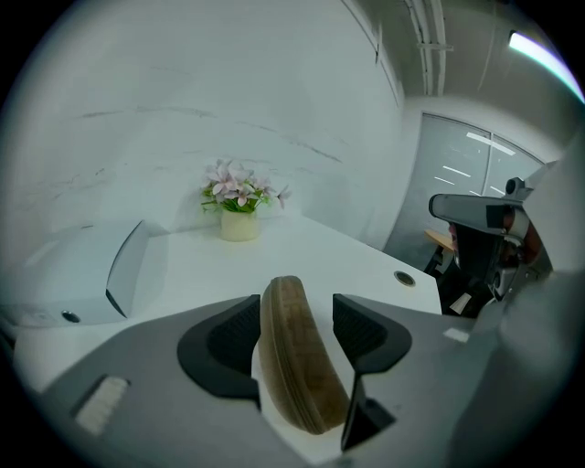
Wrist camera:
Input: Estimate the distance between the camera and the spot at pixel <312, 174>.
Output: 58.7 centimetres
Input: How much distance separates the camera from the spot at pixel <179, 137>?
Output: 22.8 centimetres
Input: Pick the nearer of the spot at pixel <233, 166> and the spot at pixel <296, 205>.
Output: the spot at pixel <233, 166>
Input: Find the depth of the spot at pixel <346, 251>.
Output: 39.2 centimetres
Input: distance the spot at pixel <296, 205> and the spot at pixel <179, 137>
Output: 47.5 centimetres
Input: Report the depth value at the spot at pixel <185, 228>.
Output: 32.2 centimetres
